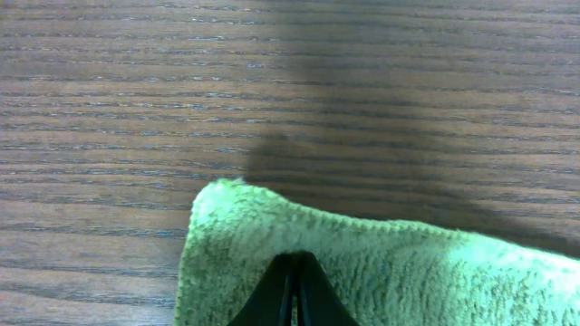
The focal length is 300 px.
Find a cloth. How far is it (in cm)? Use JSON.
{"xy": [418, 274], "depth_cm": 9.4}
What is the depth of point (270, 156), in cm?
10.8
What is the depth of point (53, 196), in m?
0.10
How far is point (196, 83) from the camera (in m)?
0.11
